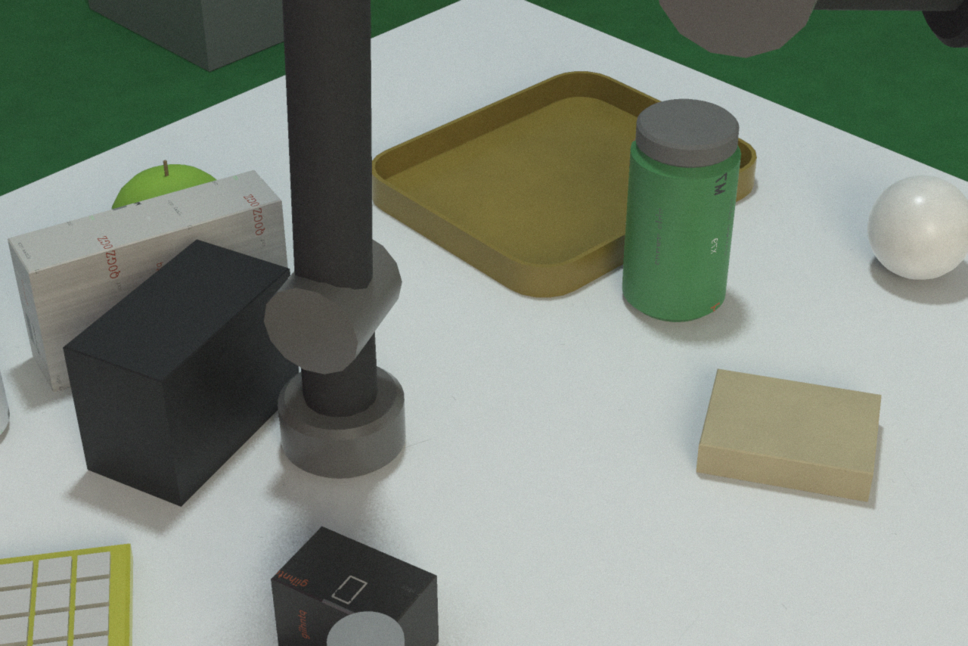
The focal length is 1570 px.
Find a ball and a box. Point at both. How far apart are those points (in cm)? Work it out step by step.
Ball: pixel (919, 227), depth ~ 97.0 cm
Box: pixel (350, 587), depth ~ 72.8 cm
Difference in the image plane ~ 37.9 cm
Depth difference = 97.0 - 72.8 = 24.2 cm
Distance = sqrt(difference in the image plane**2 + depth difference**2) = sqrt(37.9**2 + 24.2**2) = 45.0 cm
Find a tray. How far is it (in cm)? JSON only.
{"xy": [528, 182], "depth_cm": 110.6}
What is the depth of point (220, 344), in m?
0.830
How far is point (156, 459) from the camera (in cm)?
82.8
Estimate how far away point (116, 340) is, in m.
0.818
